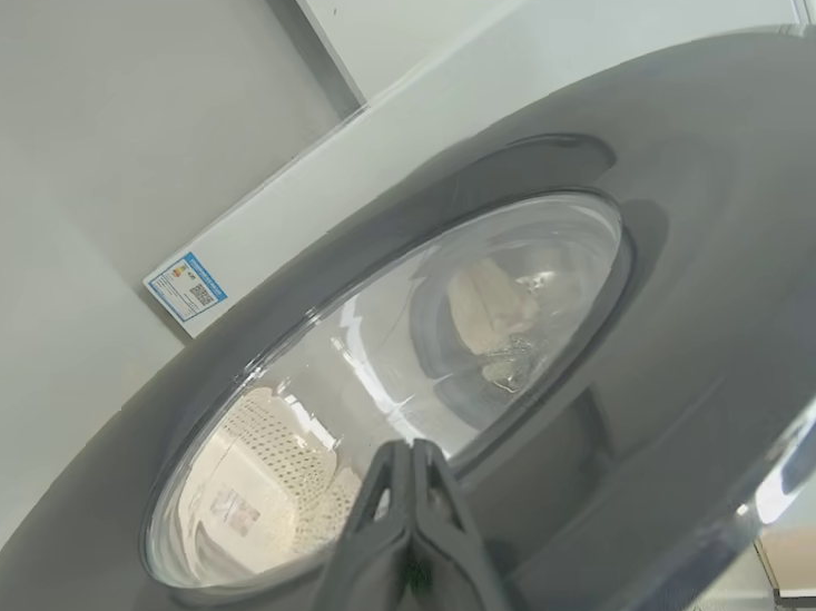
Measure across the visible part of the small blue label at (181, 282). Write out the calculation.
Actual size: about 6.9 cm
Edge pixels: (168, 266), (203, 311)
Size in pixels = sqrt((203 - 168)^2 + (311 - 266)^2) = 57 px
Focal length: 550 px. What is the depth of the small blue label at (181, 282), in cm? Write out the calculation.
Distance = focal length * actual size / size in pixels = 550 * 6.9 / 57 = 66.6 cm
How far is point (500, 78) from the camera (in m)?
0.414
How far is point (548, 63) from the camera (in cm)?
39.6
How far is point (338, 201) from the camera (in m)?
0.526
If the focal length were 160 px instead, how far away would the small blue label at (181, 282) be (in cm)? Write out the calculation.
Distance = focal length * actual size / size in pixels = 160 * 6.9 / 57 = 19.4 cm
